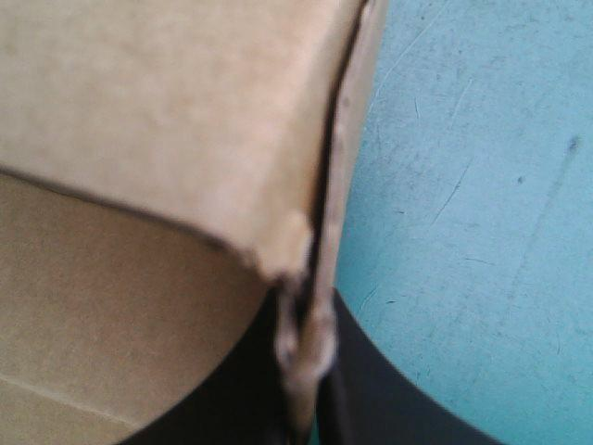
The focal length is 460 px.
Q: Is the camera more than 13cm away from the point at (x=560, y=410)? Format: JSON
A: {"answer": true}
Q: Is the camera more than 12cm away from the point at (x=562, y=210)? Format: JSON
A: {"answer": true}
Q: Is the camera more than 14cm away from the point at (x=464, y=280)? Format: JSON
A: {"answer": true}
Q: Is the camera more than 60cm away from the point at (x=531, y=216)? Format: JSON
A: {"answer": false}
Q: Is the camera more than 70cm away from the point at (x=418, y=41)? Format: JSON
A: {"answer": false}
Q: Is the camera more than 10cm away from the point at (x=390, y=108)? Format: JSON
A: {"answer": true}
